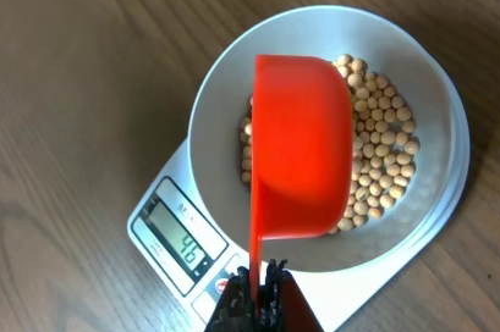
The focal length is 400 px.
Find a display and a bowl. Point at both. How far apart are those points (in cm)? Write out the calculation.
Display: pixel (183, 244), depth ≈ 27.2 cm
Bowl: pixel (324, 32), depth ≈ 18.9 cm
Offset in the image plane ≈ 14.3 cm
Depth offset = 27.2 − 18.9 = 8.3 cm
Distance = √(offset in the image plane² + depth offset²) = √(14.3² + 8.3²) = 16.5 cm
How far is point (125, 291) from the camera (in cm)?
31.2
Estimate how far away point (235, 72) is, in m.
0.201
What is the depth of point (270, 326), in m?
0.071
